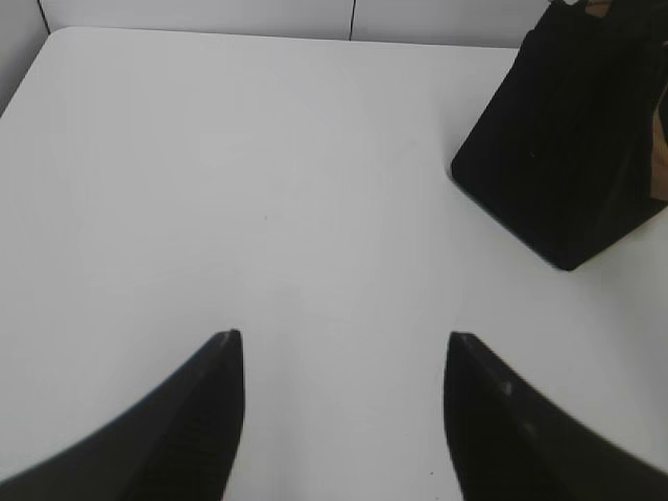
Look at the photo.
(1) What's the camera depth reading for the surface at (457, 293)?
Solution: 17.0 inches.
(2) What's the camera depth reading for the surface at (73, 364)?
Solution: 13.8 inches.
(3) What's the camera depth reading for the surface at (513, 341)?
Solution: 15.9 inches.
(4) What's the camera depth reading for the surface at (0, 241)?
Solution: 16.3 inches.
(5) What's the camera depth reading for the surface at (166, 103)?
Solution: 22.5 inches.
(6) What's the camera depth reading for the surface at (206, 90)?
Solution: 23.5 inches.
